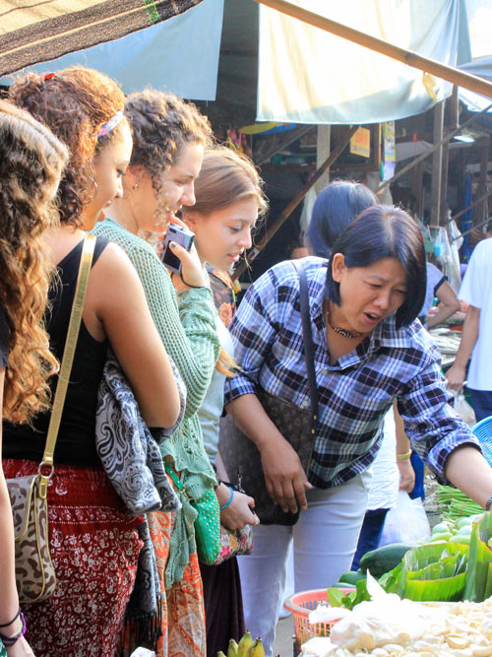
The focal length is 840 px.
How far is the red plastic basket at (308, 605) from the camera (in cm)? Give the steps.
Edges: (293, 638), (355, 589)
True size: about 20.0 cm
Apparent size = sqrt((355 - 293)^2 + (638 - 589)^2) = 79 px
Depth = focal length * true size / apparent size = 840 * 20.0 / 79 = 212.7 cm
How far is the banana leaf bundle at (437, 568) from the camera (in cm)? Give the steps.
Edges: (400, 572), (466, 572)
True size: about 17.7 cm
Apparent size = 466 - 400 = 66 px
Depth = focal length * true size / apparent size = 840 * 17.7 / 66 = 225.3 cm
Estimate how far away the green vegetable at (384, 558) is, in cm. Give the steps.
Edges: (361, 573), (408, 544)
True size: about 17.3 cm
Apparent size = sqrt((408 - 361)^2 + (573 - 544)^2) = 55 px
Depth = focal length * true size / apparent size = 840 * 17.3 / 55 = 264.2 cm
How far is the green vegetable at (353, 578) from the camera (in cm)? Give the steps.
Edges: (341, 576), (365, 579)
True size: about 7.7 cm
Apparent size = sqrt((365 - 341)^2 + (579 - 576)^2) = 24 px
Depth = focal length * true size / apparent size = 840 * 7.7 / 24 = 269.5 cm
